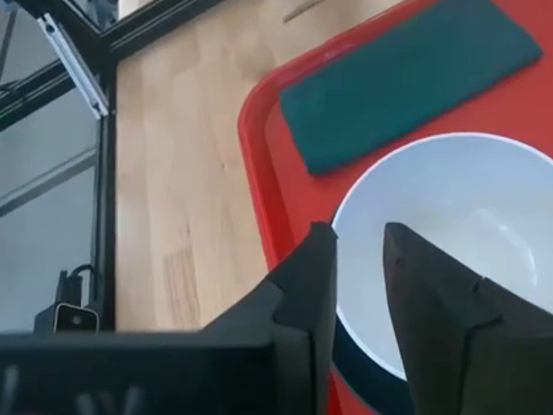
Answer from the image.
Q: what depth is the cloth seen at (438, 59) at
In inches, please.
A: Maybe 16.2 inches.
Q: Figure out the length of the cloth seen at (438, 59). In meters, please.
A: Looks like 0.236 meters.
